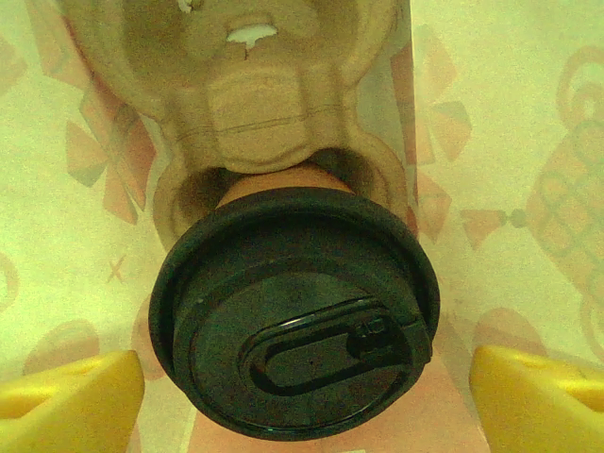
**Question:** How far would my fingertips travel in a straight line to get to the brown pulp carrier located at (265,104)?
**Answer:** 3 inches

